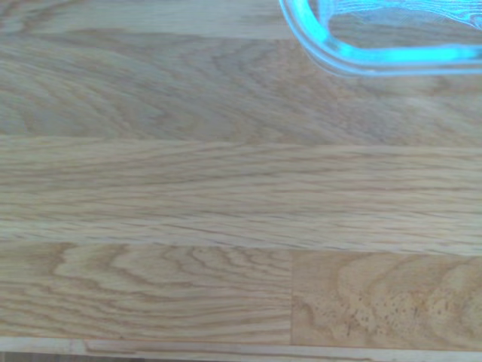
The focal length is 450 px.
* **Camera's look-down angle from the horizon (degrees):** 85
